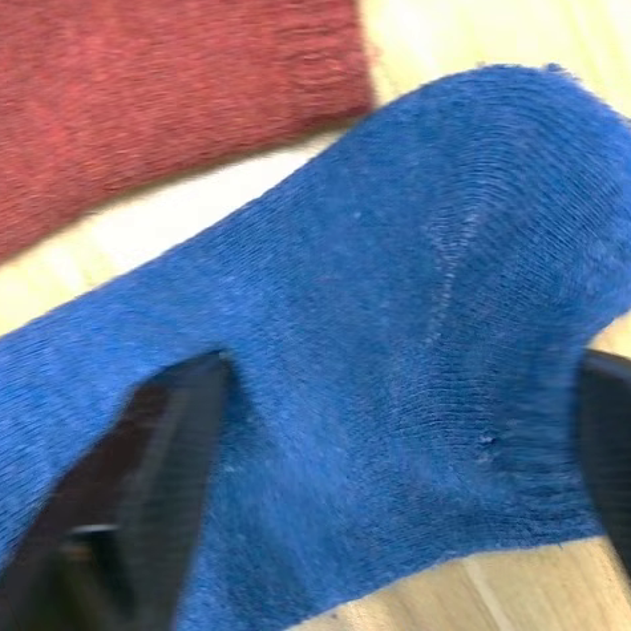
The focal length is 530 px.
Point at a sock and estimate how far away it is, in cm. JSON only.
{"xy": [407, 299], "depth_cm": 10.0}
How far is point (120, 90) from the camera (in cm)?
9.6
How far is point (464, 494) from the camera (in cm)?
10.0
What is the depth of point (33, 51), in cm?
9.5
